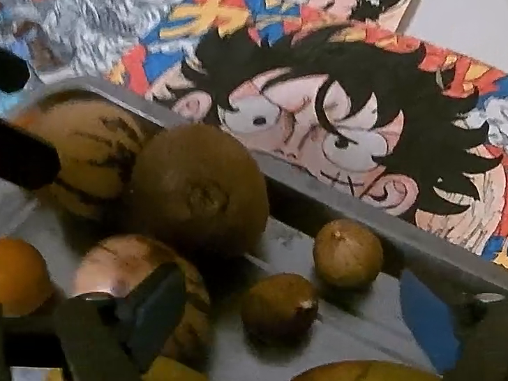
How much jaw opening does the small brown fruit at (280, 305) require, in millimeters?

around 28 mm

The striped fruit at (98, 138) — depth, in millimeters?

around 202 mm

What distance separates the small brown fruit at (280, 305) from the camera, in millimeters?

around 183 mm

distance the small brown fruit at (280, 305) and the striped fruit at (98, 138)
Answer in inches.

around 3.9 in

